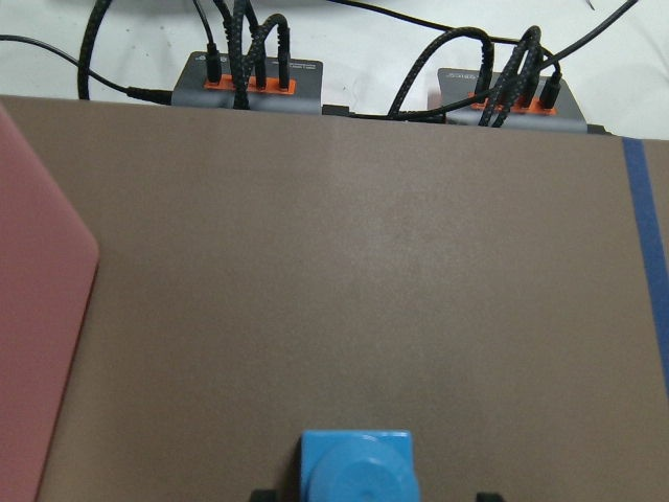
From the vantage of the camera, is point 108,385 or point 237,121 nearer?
point 108,385

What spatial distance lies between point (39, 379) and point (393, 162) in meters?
0.155

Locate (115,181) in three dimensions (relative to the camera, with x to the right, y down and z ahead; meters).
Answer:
(-0.092, -0.028, 0.202)

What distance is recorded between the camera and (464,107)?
0.318m

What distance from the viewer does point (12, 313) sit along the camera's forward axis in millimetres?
127

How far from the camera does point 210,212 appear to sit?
0.654 ft

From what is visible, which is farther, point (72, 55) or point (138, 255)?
point (72, 55)

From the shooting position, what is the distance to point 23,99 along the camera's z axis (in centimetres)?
21.3

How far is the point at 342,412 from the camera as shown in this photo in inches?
6.88

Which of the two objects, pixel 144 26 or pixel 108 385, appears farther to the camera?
pixel 144 26

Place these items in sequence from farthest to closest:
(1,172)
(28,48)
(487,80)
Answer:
(28,48) > (487,80) > (1,172)

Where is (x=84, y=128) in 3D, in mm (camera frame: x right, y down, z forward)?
(-110, -53, 210)

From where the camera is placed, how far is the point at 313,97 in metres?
0.314

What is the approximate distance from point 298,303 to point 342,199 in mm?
49

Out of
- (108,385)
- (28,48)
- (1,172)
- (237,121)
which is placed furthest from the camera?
(28,48)

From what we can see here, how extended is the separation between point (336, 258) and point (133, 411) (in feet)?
0.304

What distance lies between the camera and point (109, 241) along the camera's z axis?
0.192 m

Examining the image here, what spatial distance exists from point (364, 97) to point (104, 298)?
24.1cm

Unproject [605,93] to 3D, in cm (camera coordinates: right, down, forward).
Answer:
(20.8, -12.0, 37.2)

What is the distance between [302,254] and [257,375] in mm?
50

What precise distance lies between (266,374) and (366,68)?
0.877 feet

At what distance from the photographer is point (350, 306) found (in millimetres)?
189

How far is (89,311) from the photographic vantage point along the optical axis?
181 millimetres
